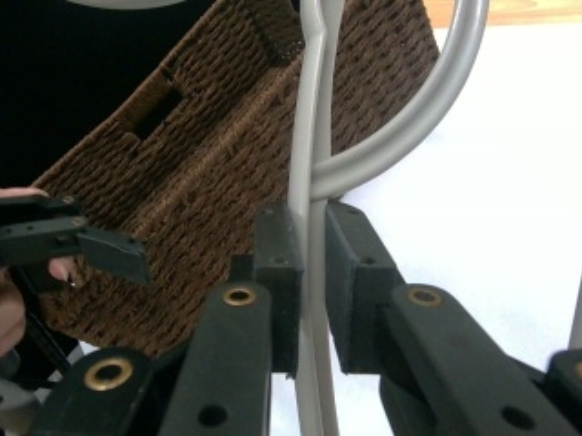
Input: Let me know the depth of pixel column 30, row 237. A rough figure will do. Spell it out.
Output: Nineteen centimetres.
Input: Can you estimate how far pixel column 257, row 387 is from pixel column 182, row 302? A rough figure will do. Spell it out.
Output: Twenty-six centimetres.
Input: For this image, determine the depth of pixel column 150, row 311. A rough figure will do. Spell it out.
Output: Twenty-eight centimetres.
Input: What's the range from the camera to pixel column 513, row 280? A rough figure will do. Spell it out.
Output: Twenty-four centimetres.
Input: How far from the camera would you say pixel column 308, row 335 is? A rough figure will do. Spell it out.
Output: Nine centimetres.
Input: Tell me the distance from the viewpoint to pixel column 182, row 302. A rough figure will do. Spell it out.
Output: Twenty-nine centimetres.
